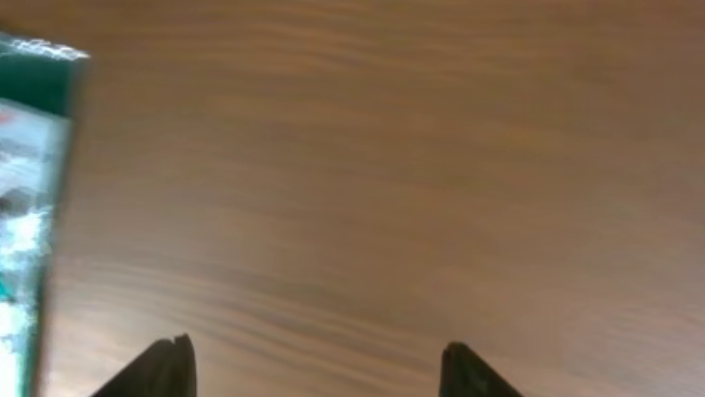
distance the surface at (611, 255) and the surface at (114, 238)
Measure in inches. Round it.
Approximately 11 inches.
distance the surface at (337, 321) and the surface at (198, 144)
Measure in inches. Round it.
Approximately 5 inches.
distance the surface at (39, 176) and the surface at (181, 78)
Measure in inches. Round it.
Approximately 5 inches.
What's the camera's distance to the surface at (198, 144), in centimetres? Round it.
Approximately 29 centimetres.
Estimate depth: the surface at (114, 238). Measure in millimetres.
Approximately 322 millimetres.
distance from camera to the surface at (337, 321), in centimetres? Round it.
Approximately 28 centimetres.
